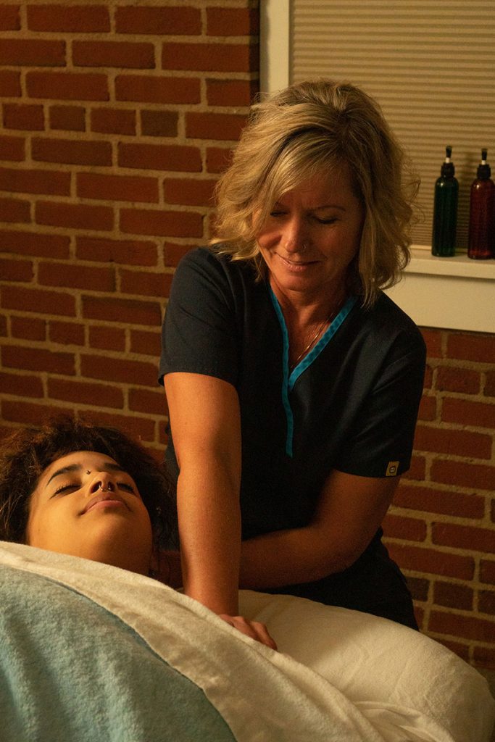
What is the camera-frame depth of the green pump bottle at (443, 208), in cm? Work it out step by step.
Opposite edges: (448, 146), (443, 257)
Real size across the line of sight: about 23.0 cm
Apparent size = sqrt((448 - 443)^2 + (257 - 146)^2) = 111 px
Focal length: about 1780 px
Depth = focal length * real size / apparent size = 1780 * 23.0 / 111 = 368.8 cm
